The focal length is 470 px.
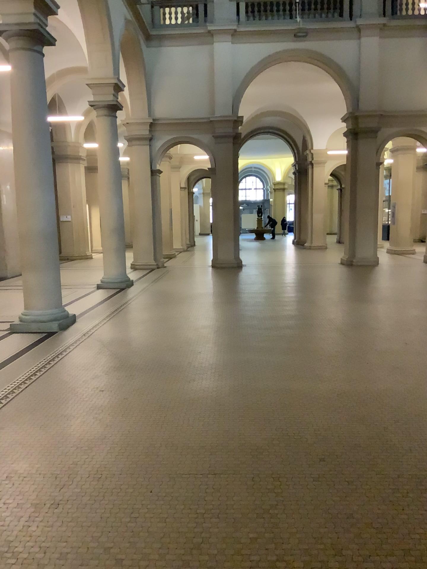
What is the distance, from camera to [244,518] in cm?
246

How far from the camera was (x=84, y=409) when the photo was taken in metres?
3.95

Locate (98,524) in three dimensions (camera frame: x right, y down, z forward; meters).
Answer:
(-0.59, 1.28, 2.45)

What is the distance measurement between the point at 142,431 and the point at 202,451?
0.56 metres

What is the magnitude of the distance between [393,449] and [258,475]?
981 millimetres

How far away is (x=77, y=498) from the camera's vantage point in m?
2.68

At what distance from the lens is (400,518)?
2445mm

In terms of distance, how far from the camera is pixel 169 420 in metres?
3.70

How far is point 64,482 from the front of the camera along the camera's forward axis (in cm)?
284

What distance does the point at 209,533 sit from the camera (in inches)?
92.7

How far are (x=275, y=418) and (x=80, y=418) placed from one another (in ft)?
5.10

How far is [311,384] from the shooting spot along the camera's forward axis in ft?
14.5

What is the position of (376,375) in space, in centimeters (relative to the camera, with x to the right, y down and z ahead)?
(159, 95, 459)

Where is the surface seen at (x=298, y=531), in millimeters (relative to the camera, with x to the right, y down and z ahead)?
(426, 1262, 2355)

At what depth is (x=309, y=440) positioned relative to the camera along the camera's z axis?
3307 mm
